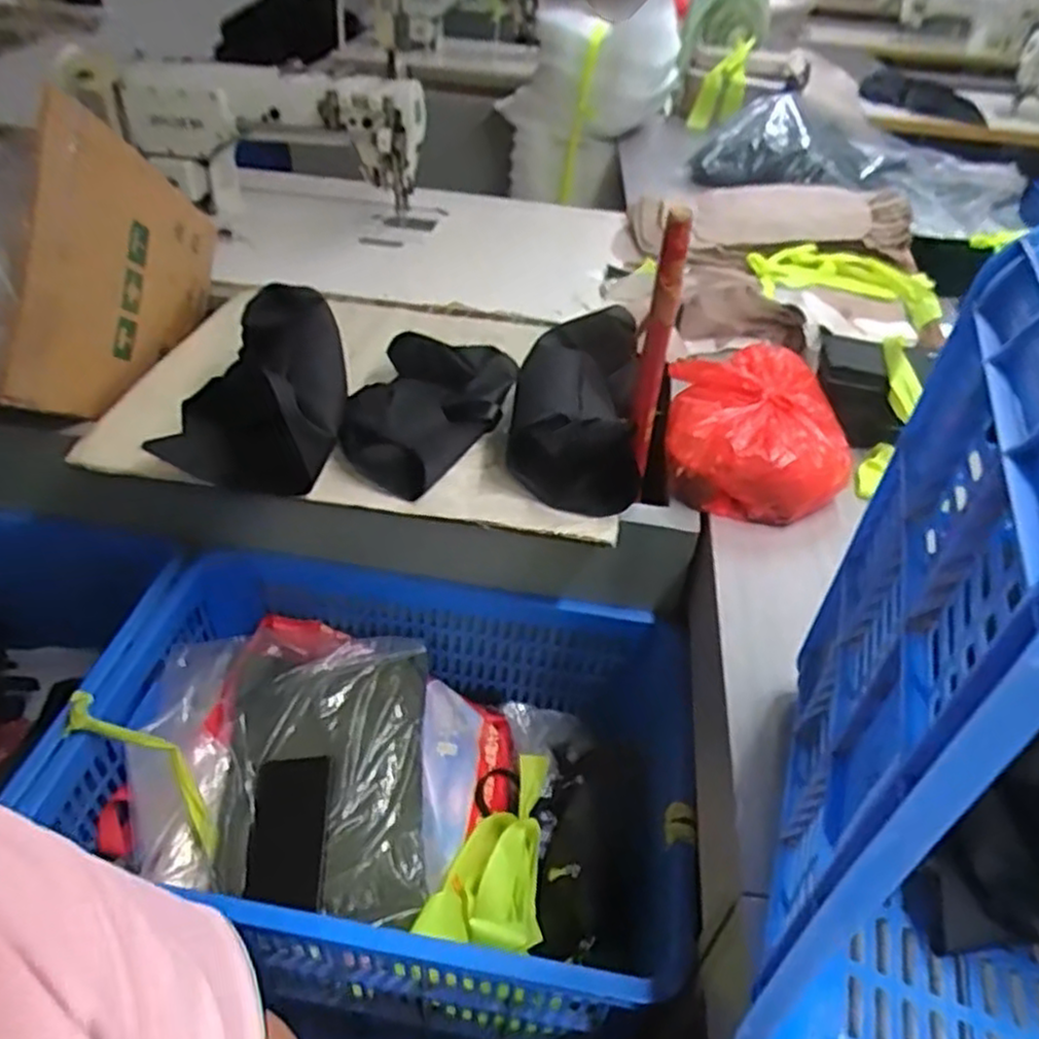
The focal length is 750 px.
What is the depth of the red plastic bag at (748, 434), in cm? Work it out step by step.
Edges: (666, 448), (851, 449)
True size ≈ 21.6 cm
Size in pixels = √((851 - 666)² + (449 - 448)²) = 185 px
Distance from the camera = focal length · true size / size in pixels = 750 · 21.6 / 185 = 87.6 cm
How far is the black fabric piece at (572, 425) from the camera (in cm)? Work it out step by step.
Edges: (592, 312), (596, 518)
True size ≈ 23.1 cm
Size in pixels = √((596 - 592)² + (518 - 312)²) = 206 px
Distance from the camera = focal length · true size / size in pixels = 750 · 23.1 / 206 = 84.1 cm
